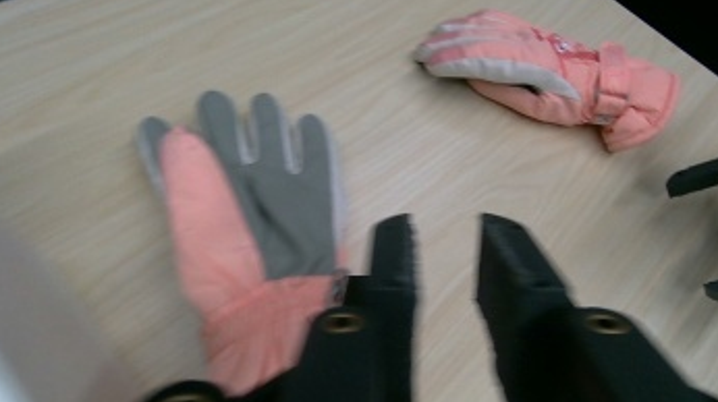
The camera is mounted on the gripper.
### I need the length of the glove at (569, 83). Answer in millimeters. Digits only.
200

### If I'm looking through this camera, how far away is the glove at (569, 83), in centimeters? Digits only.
34.6

